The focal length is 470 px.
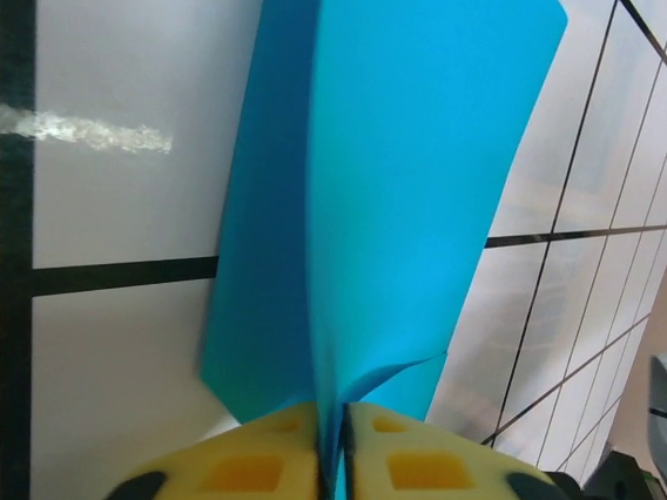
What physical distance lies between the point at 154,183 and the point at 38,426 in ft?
0.13

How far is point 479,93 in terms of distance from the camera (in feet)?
0.41

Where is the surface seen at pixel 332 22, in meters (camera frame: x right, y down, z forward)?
(0.000, -0.041, 0.084)

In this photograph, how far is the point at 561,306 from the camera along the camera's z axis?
0.819 feet

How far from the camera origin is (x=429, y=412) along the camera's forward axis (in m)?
0.17

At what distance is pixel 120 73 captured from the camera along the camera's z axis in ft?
0.20

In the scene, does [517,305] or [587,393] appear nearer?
[517,305]

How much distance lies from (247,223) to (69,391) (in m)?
0.04

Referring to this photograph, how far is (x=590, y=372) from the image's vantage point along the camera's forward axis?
356 millimetres

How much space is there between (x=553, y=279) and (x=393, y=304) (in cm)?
13.6

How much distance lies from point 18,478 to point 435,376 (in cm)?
12.0

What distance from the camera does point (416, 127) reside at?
109 mm

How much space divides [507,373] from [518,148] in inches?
4.39

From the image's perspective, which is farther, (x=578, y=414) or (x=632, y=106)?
(x=578, y=414)

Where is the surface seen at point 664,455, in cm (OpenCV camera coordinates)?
(10.5, 6.5, 14.6)

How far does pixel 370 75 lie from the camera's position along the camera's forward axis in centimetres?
9.4

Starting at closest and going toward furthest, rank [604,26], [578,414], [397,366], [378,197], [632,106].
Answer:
[378,197], [397,366], [604,26], [632,106], [578,414]

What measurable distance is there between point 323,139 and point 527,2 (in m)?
0.08

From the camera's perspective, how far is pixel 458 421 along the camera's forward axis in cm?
18.7

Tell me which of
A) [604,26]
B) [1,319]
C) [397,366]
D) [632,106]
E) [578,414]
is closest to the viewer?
[1,319]

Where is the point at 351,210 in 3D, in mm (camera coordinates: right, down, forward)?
(4, -9, 101)

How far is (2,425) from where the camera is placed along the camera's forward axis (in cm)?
6.4
